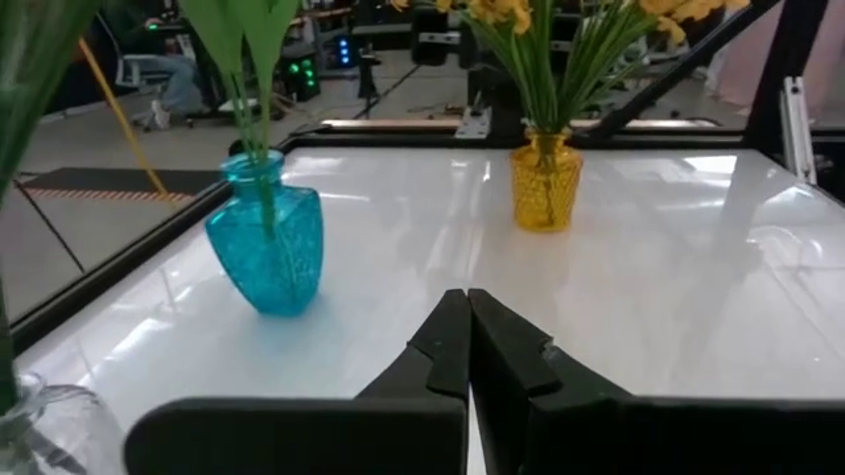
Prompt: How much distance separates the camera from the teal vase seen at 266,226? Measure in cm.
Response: Around 30.7 centimetres.

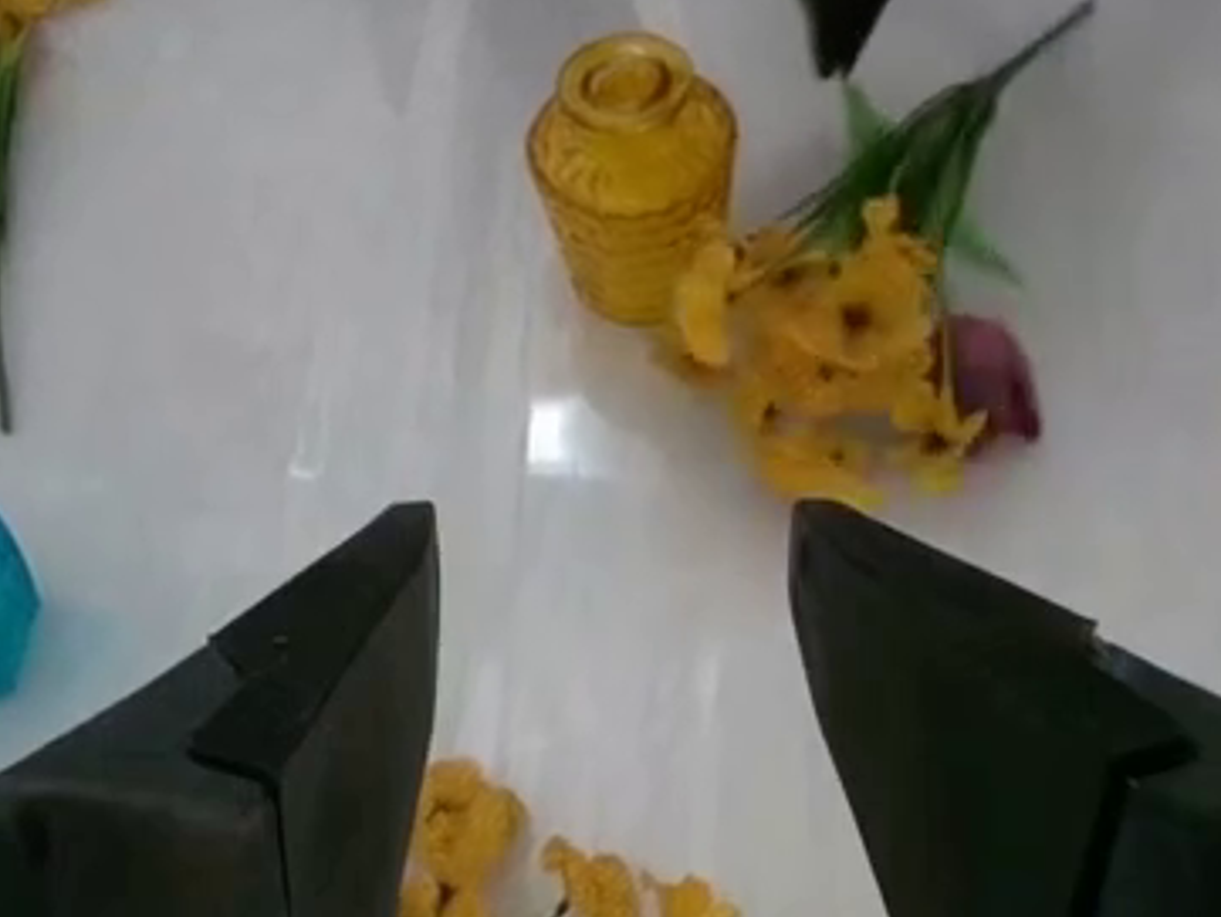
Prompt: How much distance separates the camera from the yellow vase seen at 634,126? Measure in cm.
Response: Around 35.1 centimetres.

